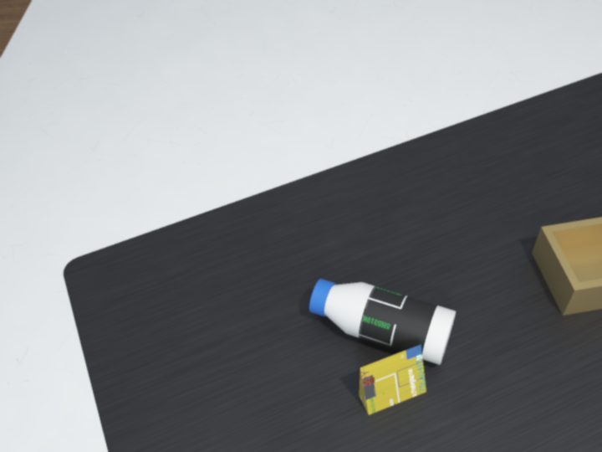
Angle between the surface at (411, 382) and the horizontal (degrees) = 69
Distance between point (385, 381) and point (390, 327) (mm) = 43
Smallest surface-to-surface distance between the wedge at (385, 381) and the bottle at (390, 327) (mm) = 5
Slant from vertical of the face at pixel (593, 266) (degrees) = 90
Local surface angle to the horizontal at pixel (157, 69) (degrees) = 0
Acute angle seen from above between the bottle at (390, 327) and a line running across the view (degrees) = 23
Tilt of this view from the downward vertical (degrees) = 40
